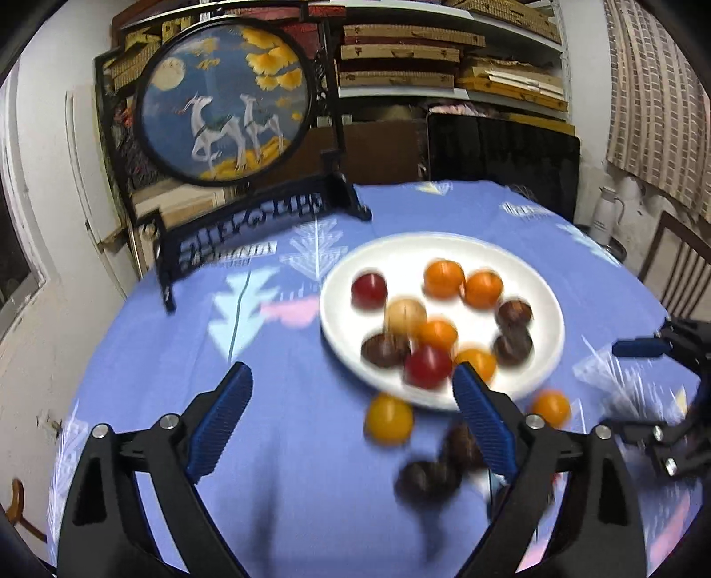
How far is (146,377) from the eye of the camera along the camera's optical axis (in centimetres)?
23.7

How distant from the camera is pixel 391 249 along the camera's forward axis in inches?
13.89

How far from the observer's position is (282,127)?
38.7 cm

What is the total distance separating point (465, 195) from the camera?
570 mm

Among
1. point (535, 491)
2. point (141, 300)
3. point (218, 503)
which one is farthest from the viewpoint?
point (141, 300)

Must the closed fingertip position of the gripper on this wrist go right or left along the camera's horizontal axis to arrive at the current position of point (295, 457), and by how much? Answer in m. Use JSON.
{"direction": "left", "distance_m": 0.042}

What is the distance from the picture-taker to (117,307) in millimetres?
992

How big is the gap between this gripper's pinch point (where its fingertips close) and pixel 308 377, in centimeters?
12.2

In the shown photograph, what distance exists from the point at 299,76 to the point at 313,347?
0.43 meters

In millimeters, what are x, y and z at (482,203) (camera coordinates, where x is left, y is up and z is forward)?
(-284, 193, 524)

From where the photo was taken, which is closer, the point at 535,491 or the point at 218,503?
the point at 535,491

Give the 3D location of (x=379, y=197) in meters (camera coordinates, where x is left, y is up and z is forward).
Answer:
(-0.063, 0.215, 0.593)

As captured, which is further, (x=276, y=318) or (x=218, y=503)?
(x=276, y=318)

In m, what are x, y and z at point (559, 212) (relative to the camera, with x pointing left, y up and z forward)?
(-1.178, 0.451, 1.170)

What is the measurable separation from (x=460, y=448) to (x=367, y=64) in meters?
1.31

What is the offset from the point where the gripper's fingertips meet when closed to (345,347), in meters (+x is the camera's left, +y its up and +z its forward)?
(0.005, -0.011, 0.094)

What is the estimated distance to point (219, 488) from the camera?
151 mm

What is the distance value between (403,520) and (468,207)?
541mm

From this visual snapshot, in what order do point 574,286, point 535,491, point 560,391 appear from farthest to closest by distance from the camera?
1. point 574,286
2. point 560,391
3. point 535,491

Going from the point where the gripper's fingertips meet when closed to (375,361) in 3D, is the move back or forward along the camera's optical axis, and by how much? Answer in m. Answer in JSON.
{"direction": "forward", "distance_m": 0.086}

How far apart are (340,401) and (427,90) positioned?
51.06 inches

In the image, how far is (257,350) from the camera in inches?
10.55

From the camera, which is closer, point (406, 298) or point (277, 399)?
point (277, 399)

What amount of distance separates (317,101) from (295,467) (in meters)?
0.53

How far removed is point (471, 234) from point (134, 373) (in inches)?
20.96

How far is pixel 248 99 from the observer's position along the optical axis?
1.077 feet

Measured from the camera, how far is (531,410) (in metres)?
0.17
